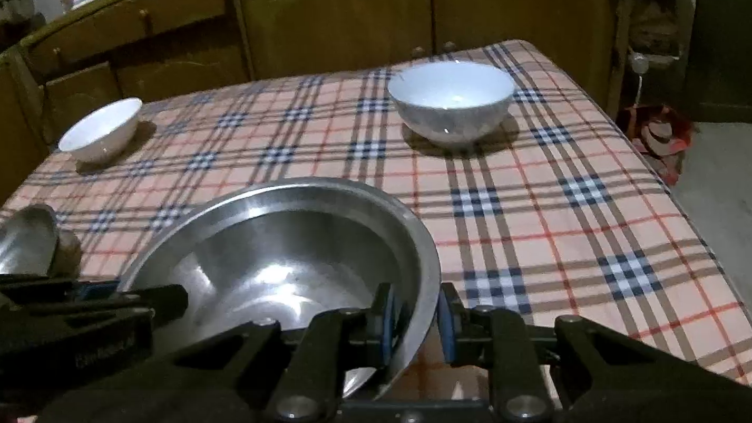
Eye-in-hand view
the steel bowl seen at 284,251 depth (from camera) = 21.2 centimeters
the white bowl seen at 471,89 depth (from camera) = 42.9 centimeters
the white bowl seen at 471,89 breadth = 10.7 centimeters
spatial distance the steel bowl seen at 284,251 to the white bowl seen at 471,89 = 30.0 centimeters
